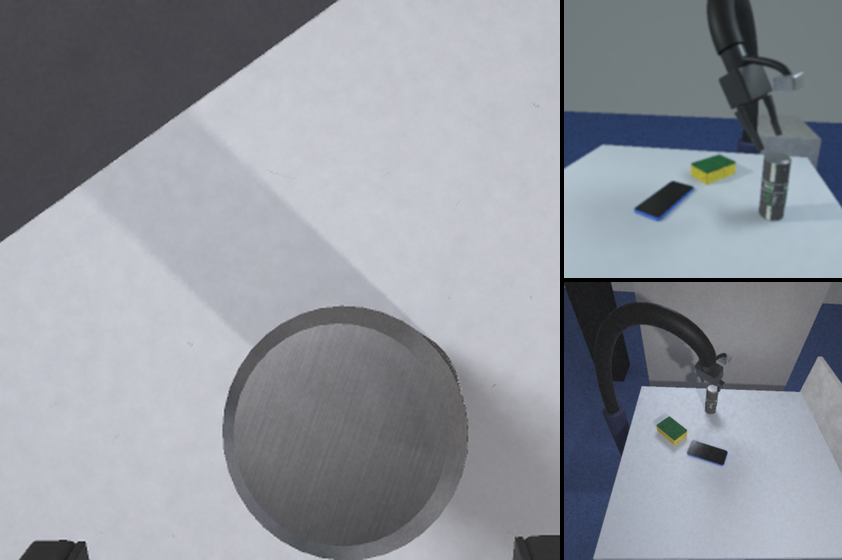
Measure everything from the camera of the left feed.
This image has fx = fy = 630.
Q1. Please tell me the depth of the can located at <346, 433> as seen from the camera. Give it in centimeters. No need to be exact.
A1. Around 13cm

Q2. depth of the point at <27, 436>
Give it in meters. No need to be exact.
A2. Around 0.30m

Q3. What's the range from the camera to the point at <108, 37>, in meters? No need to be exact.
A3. Around 0.54m

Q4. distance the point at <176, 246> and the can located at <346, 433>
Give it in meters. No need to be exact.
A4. Around 0.18m

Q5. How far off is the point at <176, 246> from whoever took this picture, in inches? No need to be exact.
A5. Around 11in

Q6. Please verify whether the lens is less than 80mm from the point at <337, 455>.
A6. No

